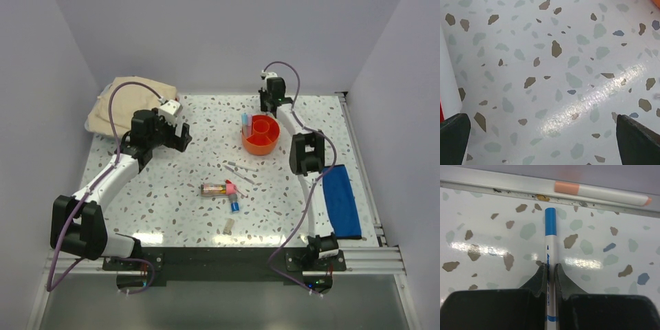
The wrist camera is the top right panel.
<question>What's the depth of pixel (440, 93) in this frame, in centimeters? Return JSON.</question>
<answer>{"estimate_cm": 22.8}</answer>
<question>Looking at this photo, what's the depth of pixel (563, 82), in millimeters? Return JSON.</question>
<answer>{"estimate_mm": 338}</answer>
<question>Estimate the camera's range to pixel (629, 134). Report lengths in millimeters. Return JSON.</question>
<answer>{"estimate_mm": 124}</answer>
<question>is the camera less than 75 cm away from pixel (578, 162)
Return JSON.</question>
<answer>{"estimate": true}</answer>
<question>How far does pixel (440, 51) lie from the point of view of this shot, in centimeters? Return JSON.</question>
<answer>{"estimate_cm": 23.8}</answer>
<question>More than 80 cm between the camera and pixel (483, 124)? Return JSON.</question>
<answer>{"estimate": false}</answer>
